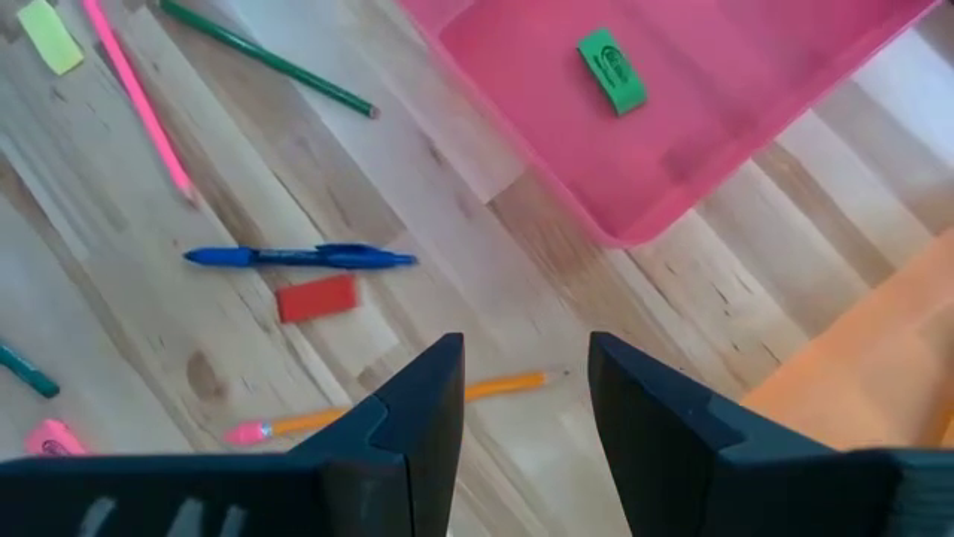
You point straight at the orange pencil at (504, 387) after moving 0.0 inches to the left and 4.0 inches down.
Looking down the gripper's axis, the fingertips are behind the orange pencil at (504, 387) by 5.4 inches.
